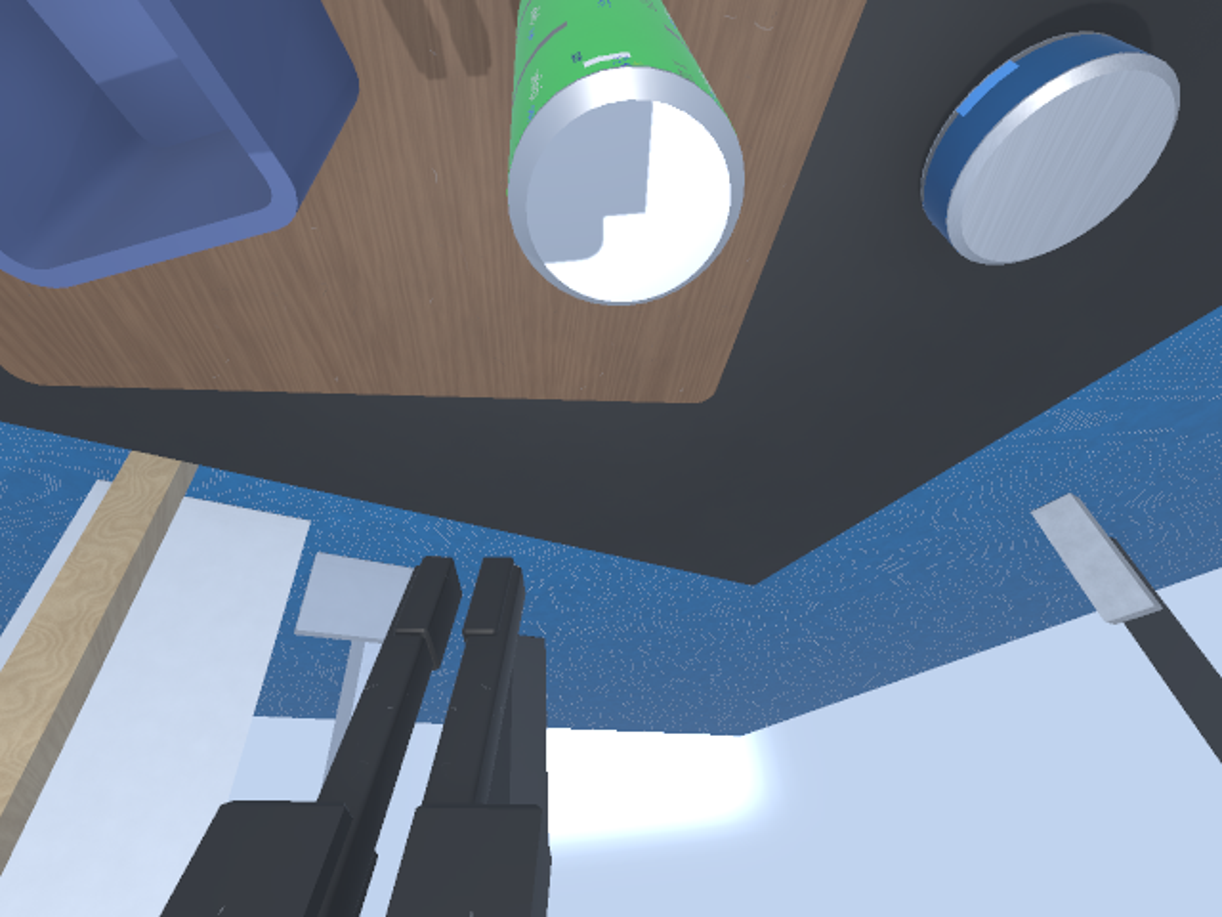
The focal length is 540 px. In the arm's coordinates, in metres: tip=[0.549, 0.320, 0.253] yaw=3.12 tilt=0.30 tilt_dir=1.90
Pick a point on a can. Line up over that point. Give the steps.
Can: pixel (617, 151)
Where the gripper would land: (501, 185)
Offset right in the picture ≈ 0.040 m
Offset up in the picture ≈ 0.066 m
Picture right, in the arm's axes = (cos(yaw), sin(yaw)) = (cos(3.12), sin(3.12)) = (-1.000, 0.022)
Picture up, in the arm's axes = (-sin(yaw), cos(yaw)) = (-0.022, -1.000)
Move = offset right × picture right + offset up × picture up = 0.040 × (-1.000, 0.022) + 0.066 × (-0.022, -1.000) = (-0.041, -0.065) m
Goal = tip + move = (0.549, 0.320) + (-0.041, -0.065) = (0.508, 0.255) m
Length of the move = √((-0.041)² + (-0.065)²) = 0.077 m
Lined up already (within 0.02 m)? 0.077 ≥ 0.02, so no
